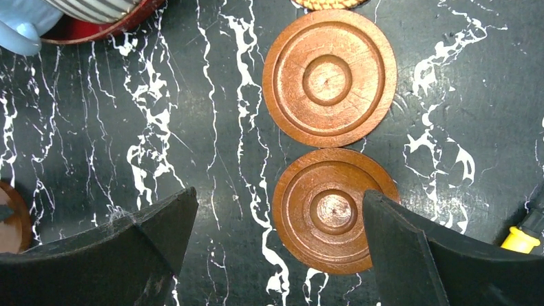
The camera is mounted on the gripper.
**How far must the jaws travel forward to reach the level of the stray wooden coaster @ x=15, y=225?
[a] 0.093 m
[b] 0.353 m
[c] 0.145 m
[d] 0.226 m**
a

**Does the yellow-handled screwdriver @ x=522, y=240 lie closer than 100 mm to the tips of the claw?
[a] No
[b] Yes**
a

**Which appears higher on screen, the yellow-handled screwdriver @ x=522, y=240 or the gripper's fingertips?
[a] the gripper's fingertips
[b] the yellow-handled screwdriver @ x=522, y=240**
a

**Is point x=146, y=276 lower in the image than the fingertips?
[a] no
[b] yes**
b

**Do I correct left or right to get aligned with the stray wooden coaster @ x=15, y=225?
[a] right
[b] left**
b

